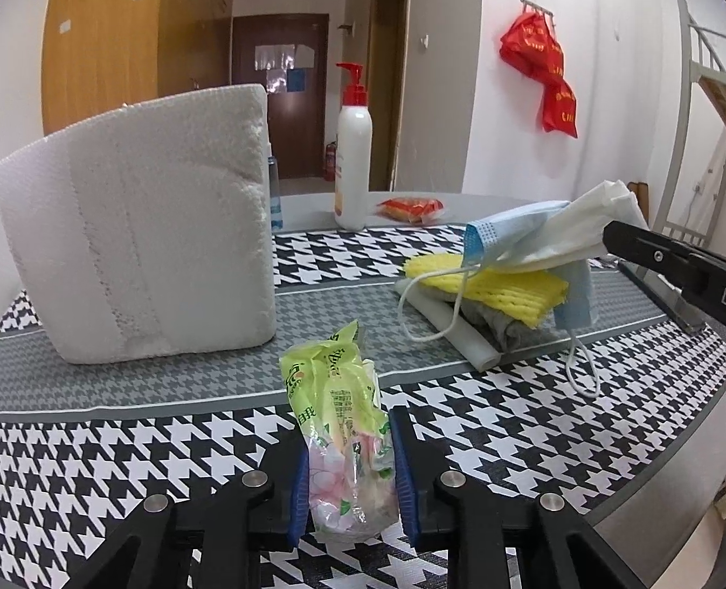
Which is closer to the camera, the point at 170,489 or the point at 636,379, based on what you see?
the point at 170,489

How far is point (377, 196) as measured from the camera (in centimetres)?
51.7

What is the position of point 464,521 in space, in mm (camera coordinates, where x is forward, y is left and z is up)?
(59, -24, -50)

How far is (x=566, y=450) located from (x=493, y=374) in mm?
72

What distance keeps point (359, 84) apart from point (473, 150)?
1.18 meters

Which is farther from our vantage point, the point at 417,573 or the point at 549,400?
the point at 549,400

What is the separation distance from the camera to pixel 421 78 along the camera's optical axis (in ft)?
5.15

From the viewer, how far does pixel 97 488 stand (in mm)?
109

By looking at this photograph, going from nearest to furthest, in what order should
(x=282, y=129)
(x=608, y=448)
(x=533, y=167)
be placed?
1. (x=608, y=448)
2. (x=533, y=167)
3. (x=282, y=129)

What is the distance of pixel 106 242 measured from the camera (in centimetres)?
14.1

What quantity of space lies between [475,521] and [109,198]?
20.1 centimetres

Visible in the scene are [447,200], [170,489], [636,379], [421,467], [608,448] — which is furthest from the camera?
[447,200]

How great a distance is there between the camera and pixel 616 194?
0.13 m

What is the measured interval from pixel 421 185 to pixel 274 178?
5.135ft

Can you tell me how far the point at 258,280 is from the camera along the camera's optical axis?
185 mm

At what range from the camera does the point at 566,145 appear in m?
1.38

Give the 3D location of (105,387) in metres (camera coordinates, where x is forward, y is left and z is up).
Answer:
(0.166, 0.172, -0.057)

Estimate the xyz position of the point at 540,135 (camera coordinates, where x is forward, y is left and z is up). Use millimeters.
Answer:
(1323, -864, 800)

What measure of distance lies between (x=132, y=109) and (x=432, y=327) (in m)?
0.24

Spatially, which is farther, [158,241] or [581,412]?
[581,412]

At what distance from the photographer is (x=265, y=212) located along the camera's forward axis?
6.71 inches

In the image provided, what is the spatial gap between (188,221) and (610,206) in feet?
0.73

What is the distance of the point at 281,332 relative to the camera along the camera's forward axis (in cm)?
22.6
